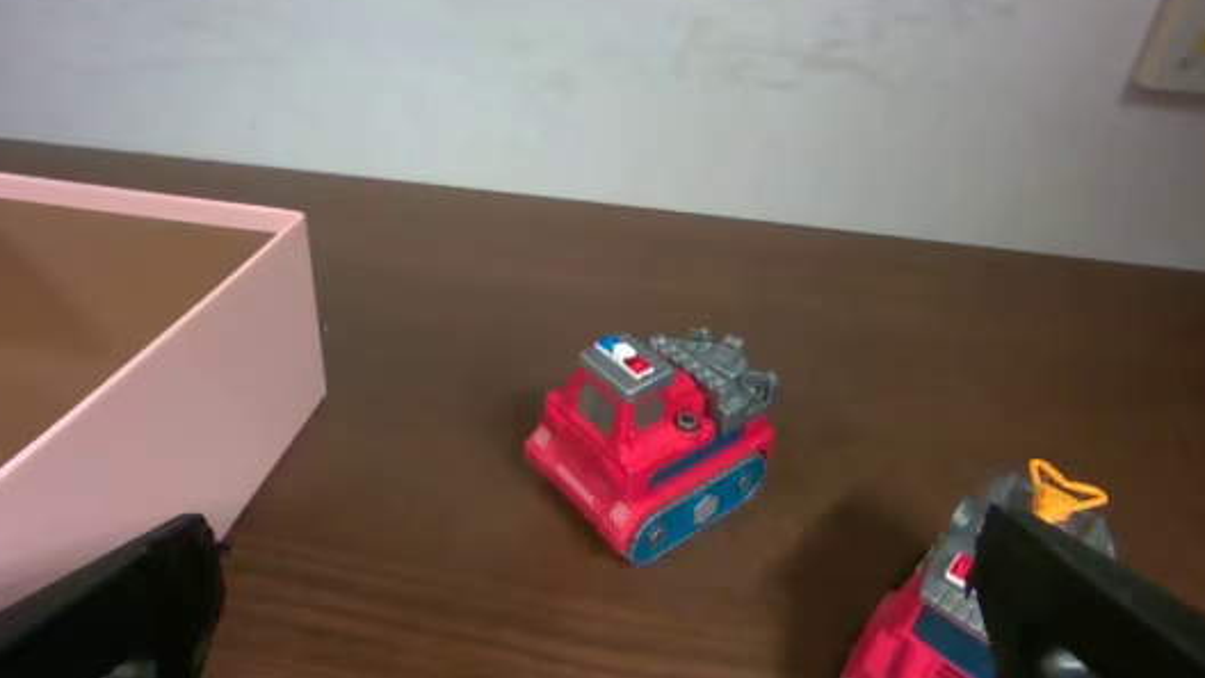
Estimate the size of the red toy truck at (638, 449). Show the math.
True size ≈ 10.1 cm
Edges: (578, 507), (742, 352)
Size in pixels = √((742 − 578)² + (507 − 352)²) = 226 px
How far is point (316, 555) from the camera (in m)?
0.297
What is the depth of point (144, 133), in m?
0.647
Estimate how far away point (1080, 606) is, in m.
0.069
